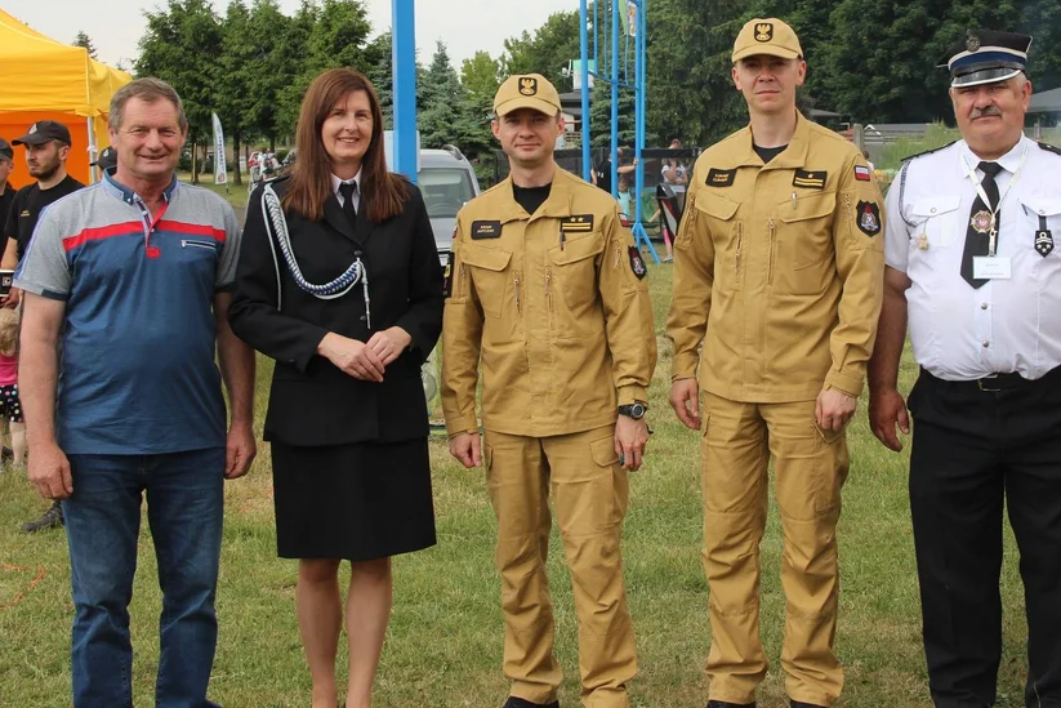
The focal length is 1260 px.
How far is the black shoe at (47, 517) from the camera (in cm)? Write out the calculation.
Edges: (21, 531), (60, 502)
Real size across the line of sight ≈ 24.3 cm
Apparent size = √((60 - 21)² + (531 - 502)²) = 49 px
Depth = focal length · real size / apparent size = 1260 · 24.3 / 49 = 624.9 cm
